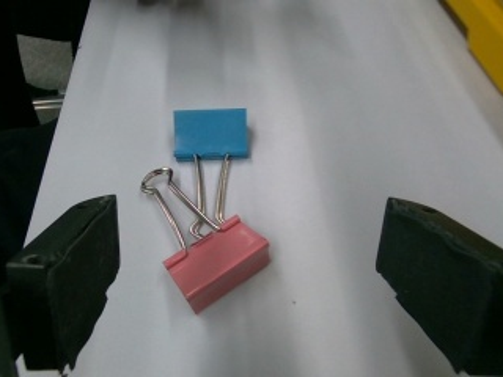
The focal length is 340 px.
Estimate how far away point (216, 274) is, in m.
0.143
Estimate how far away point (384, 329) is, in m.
0.141
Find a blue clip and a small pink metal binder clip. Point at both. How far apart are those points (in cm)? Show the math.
Blue clip: pixel (209, 129), depth ≈ 19.0 cm
Small pink metal binder clip: pixel (214, 264), depth ≈ 14.6 cm
Gap in the image plane ≈ 6.5 cm
Depth gap = 19.0 − 14.6 = 4.4 cm
Straight-line distance = √(gap in the image plane² + depth gap²) = √(6.5² + 4.4²) = 7.8 cm
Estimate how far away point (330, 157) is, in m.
0.193
